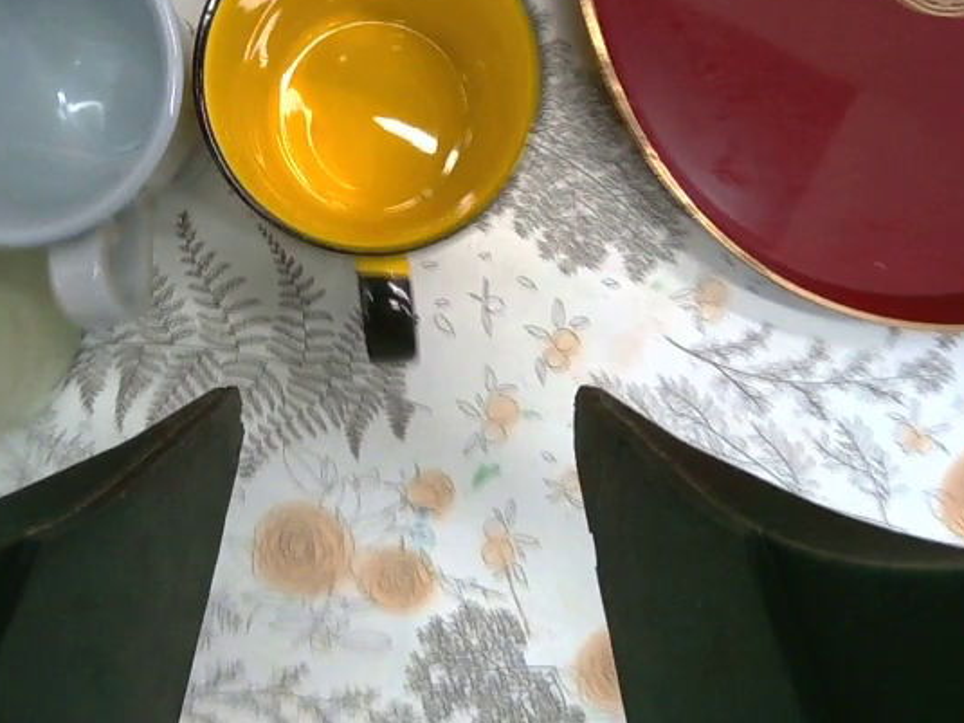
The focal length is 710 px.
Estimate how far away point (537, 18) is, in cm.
25.9
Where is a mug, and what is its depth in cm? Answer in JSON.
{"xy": [366, 60], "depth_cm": 24.8}
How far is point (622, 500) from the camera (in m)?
0.11
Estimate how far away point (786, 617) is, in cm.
6.4
